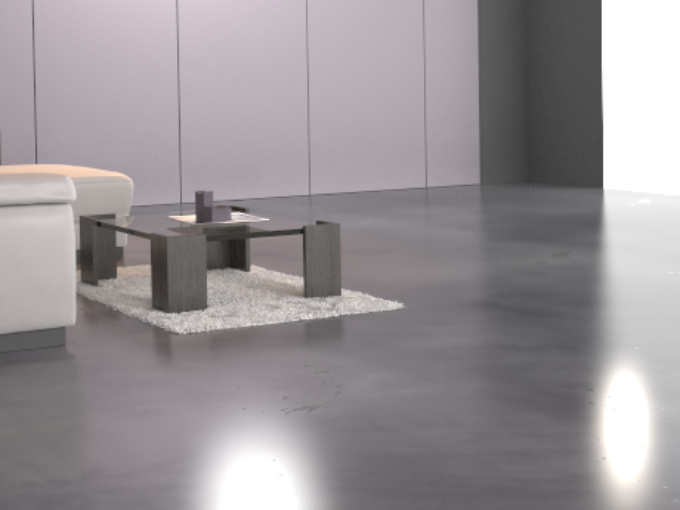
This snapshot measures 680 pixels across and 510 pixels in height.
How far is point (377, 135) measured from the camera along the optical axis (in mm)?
9565

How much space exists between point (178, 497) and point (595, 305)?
8.07 ft

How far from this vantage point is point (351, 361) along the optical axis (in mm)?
3845

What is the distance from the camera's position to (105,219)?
206 inches

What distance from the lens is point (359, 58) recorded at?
942cm

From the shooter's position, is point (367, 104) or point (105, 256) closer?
point (105, 256)

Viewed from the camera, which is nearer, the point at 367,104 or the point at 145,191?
the point at 145,191

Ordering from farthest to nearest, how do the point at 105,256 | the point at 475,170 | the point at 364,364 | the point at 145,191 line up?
the point at 475,170 → the point at 145,191 → the point at 105,256 → the point at 364,364

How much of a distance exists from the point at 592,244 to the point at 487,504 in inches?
157

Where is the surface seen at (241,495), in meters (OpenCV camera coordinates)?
(-0.19, 0.47, 2.63)

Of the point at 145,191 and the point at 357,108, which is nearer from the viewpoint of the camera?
the point at 145,191

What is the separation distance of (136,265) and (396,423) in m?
2.94

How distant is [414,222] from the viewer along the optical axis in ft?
24.6

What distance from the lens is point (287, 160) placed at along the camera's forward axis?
9.21m

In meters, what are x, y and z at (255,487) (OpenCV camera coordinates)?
(-0.17, 0.46, 2.69)

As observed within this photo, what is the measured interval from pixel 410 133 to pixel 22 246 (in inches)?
236

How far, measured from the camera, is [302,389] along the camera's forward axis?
351 cm

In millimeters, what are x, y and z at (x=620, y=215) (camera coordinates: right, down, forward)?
(1637, -239, 7747)

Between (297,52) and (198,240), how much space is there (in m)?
4.76

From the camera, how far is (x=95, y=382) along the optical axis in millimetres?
3613

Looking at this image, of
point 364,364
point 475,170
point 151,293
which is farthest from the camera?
point 475,170

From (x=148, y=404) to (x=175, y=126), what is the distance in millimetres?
5552

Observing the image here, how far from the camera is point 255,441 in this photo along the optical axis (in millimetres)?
3018
